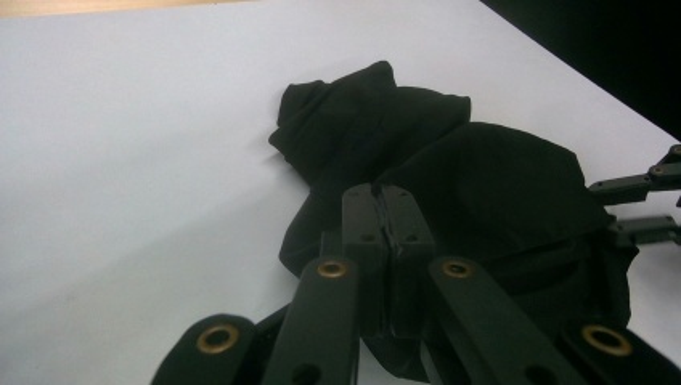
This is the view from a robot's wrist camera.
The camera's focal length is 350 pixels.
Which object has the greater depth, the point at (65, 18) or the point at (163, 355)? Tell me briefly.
Farther: the point at (65, 18)
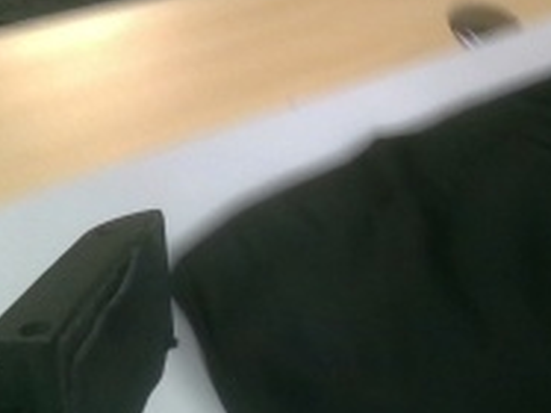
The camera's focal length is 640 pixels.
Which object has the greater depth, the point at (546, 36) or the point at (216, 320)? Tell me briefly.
Farther: the point at (546, 36)
